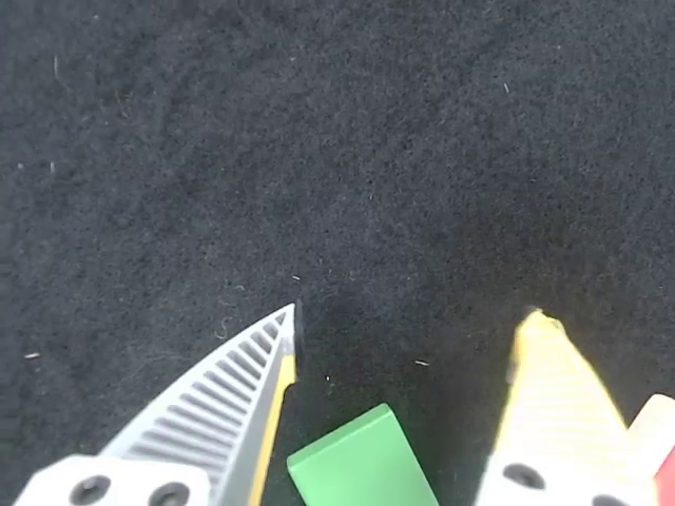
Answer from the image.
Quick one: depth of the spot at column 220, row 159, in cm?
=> 15
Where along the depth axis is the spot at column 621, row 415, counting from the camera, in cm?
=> 17
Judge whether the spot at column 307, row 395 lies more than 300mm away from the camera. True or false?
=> false
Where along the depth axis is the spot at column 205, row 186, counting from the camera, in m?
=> 0.14
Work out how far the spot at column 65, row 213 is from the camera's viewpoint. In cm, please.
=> 14
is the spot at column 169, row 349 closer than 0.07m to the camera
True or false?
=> false
